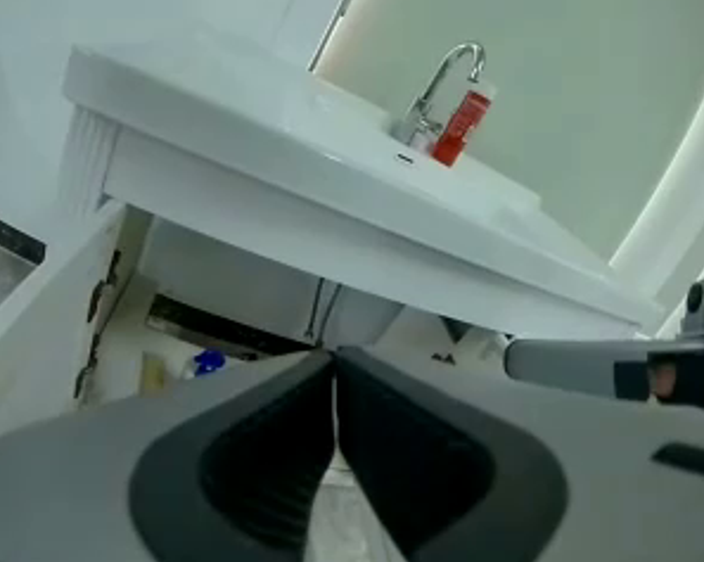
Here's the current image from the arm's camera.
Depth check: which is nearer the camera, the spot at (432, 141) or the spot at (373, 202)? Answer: The spot at (373, 202).
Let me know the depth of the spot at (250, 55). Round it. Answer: 24 inches.
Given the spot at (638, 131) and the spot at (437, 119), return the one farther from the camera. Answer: The spot at (638, 131).
